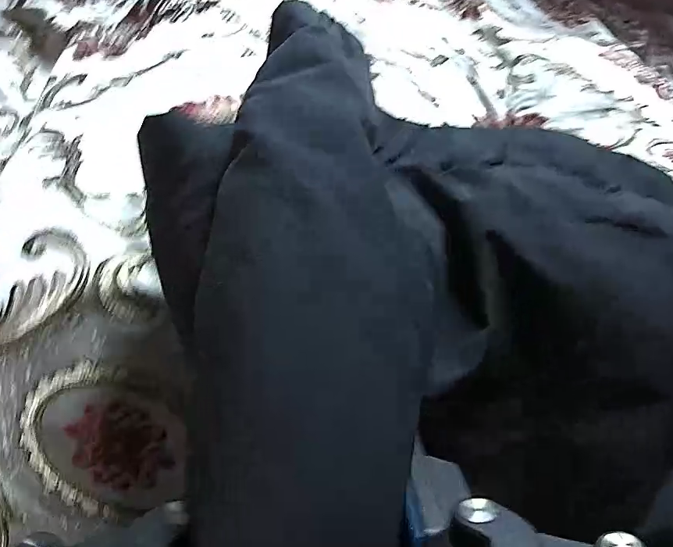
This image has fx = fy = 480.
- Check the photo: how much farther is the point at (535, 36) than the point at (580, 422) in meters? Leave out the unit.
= 0.454
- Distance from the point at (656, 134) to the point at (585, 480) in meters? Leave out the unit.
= 0.497
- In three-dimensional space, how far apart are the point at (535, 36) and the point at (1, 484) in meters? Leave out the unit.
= 0.740
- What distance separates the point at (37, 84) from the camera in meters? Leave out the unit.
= 0.409
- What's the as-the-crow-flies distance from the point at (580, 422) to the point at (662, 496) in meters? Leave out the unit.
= 0.045
